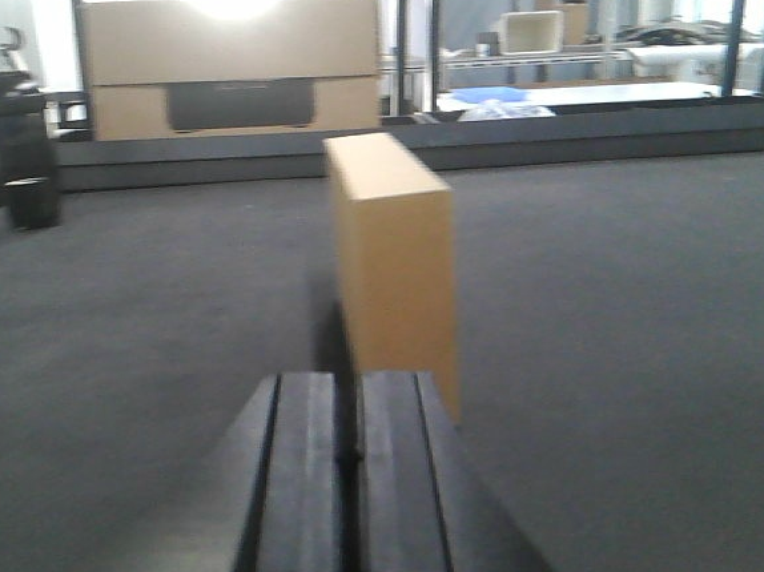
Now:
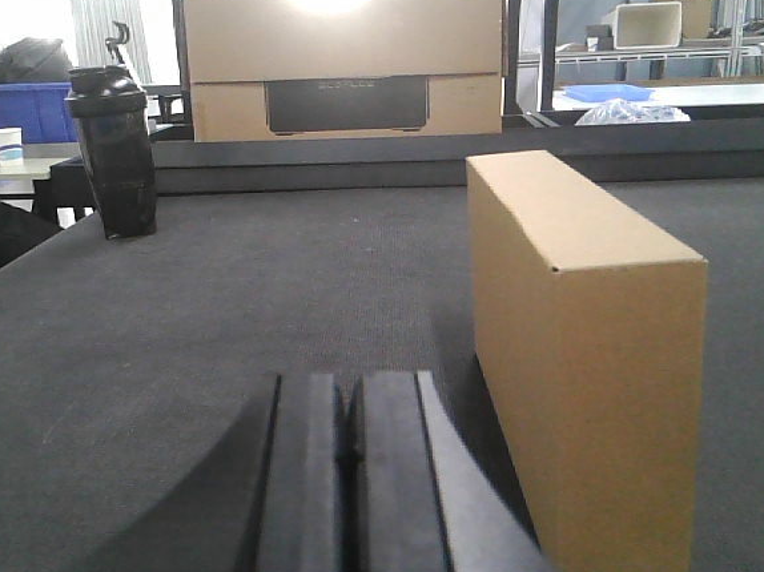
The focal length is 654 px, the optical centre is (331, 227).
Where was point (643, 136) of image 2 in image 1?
[499, 129]
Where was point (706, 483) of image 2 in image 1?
[491, 370]
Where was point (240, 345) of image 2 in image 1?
[140, 305]
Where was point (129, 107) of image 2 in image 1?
[34, 107]
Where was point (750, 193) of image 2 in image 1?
[582, 174]
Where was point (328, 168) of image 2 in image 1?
[224, 162]
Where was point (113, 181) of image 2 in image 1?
[18, 176]
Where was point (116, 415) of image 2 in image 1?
[31, 361]
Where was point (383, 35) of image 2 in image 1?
[270, 41]
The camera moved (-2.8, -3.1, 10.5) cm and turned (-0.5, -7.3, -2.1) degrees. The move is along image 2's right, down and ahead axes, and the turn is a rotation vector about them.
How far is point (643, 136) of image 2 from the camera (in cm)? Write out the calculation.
Match in image 1: (499, 129)
Lens distortion: small
Corrected for the turn = (499, 129) rotated by (0.5, 7.3, 2.1) degrees = (595, 127)
Disparity in x = 595 - 643 = -48 px
Pixels from centre = 595 - 331 = 264 px
Depth = (focal length * move right - pixels from centre * move ahead) / disparity = (654 * (-2.8) - 264 * 10.5) / (-48) = (-1831.2 - 2772) / (-48) = -4603.2 / (-48) = 95.9 cm
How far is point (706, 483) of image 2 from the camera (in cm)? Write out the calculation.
Match in image 1: (491, 370)
Lens distortion: small
Corrected for the turn = (491, 370) rotated by (0.5, 7.3, 2.1) degrees = (577, 377)
Disparity in x = 577 - 706 = -129 px
Pixels from centre = 577 - 331 = 246 px
Depth = (focal length * move right - pixels from centre * move ahead) / disparity = (654 * (-2.8) - 246 * 10.5) / (-129) = (-1831.2 - 2583) / (-129) = -4414.2 / (-129) = 34.2 cm
